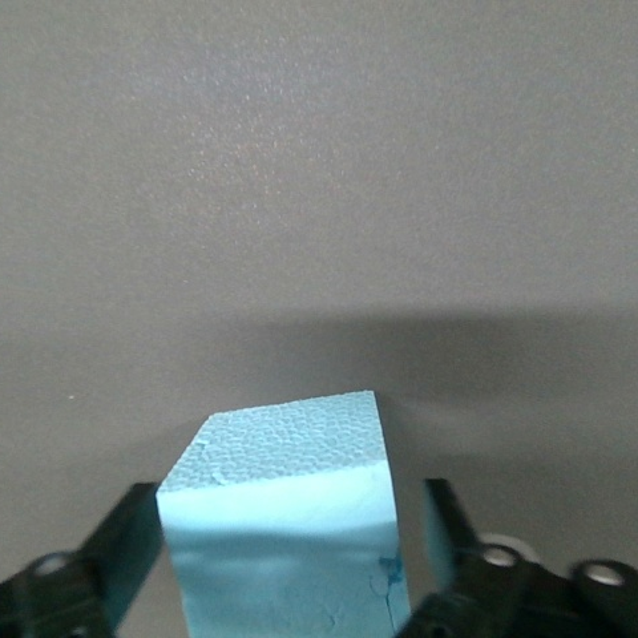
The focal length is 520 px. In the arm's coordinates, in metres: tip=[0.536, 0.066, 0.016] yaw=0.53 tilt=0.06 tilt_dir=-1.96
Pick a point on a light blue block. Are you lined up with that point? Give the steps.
Light blue block: at (275, 501)
Where the gripper would land: (293, 519)
Error right in the image ≈ 0.002 m
Error up in the image ≈ 0.028 m
Image right, in the arm's axes = (cos(yaw), sin(yaw)) = (cos(0.53), sin(0.53)) = (0.863, 0.506)
Image up, in the arm's axes = (-sin(yaw), cos(yaw)) = (-0.506, 0.863)
Move = error right × image right + error up × image up = 0.002 × (0.863, 0.506) + 0.028 × (-0.506, 0.863) = (-0.012, 0.025) m
Goal = tip + move = (0.536, 0.066) + (-0.012, 0.025) = (0.524, 0.091) m
Distance to move = √((-0.012)² + 0.025²) = 0.028 m
Lined up (within 0.02 m)? 0.028 ≥ 0.02, so no
